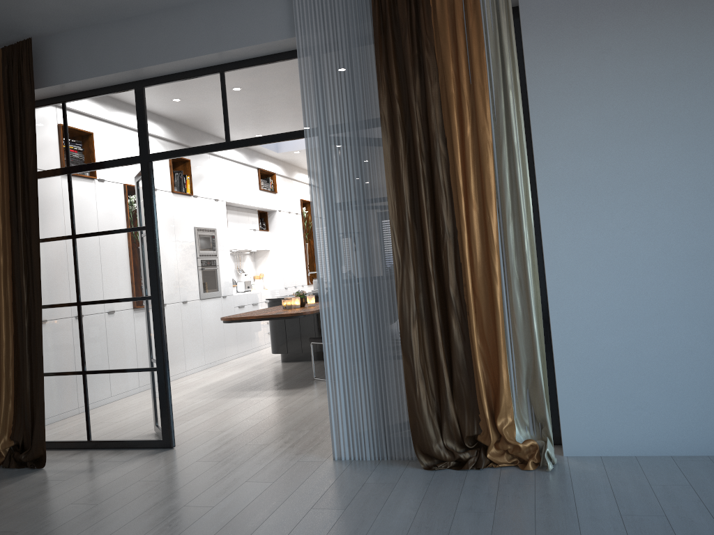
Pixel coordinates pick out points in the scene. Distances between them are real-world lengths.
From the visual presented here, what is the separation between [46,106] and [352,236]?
2769 millimetres

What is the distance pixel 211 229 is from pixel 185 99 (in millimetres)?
4631

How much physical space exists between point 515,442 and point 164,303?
17.6 feet

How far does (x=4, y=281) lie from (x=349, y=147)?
8.95ft

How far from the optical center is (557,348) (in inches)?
140

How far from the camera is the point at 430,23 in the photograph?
368 cm

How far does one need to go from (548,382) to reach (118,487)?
2660mm

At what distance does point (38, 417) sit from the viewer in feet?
13.9

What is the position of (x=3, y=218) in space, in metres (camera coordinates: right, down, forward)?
(-2.58, -0.24, 4.52)

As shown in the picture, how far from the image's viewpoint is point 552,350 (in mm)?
3751

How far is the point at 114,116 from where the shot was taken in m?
4.62

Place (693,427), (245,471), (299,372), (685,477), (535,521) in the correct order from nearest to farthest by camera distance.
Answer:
(535,521)
(685,477)
(693,427)
(245,471)
(299,372)

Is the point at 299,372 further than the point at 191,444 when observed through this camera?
Yes

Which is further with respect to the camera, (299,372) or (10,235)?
(299,372)

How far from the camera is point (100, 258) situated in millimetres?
4651

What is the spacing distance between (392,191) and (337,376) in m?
1.20

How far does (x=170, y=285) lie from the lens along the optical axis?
7.81 metres

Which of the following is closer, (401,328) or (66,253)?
(401,328)

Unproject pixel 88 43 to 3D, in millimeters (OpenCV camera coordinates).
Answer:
(-1919, -1489, 4424)

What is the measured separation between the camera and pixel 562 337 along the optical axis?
11.6 ft

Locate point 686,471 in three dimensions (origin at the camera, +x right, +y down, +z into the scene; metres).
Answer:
(1.67, 1.12, 3.13)

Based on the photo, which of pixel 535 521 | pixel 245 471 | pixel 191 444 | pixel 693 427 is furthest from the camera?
pixel 191 444

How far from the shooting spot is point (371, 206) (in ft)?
12.5
